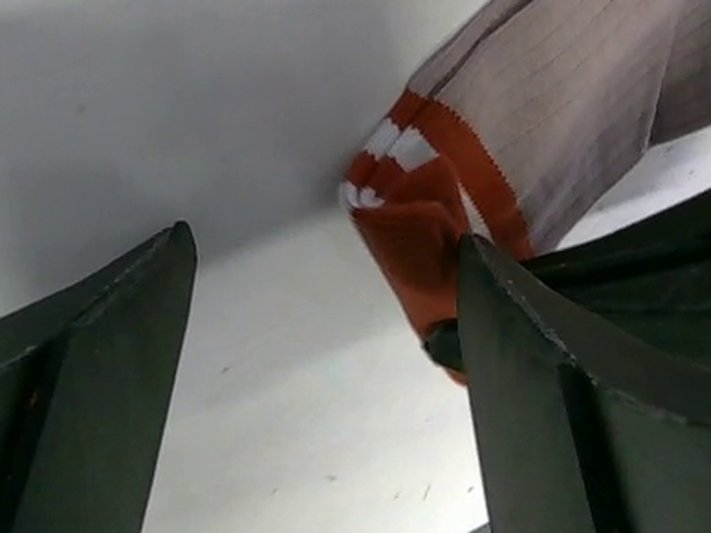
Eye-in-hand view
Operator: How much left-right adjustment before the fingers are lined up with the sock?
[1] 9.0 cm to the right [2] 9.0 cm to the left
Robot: 1
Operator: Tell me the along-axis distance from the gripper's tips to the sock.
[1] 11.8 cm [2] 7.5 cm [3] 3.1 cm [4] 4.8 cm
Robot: 2
